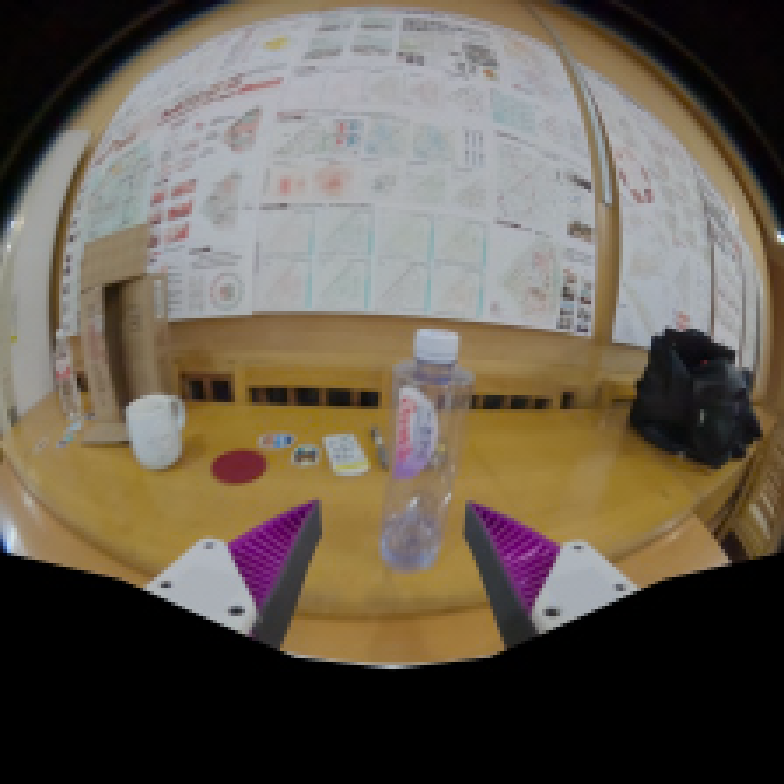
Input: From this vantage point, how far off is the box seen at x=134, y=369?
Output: 46.0 centimeters
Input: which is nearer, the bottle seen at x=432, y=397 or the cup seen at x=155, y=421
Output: the bottle
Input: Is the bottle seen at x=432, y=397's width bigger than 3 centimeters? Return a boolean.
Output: true
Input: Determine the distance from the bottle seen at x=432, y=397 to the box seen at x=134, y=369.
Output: 61.9 centimeters
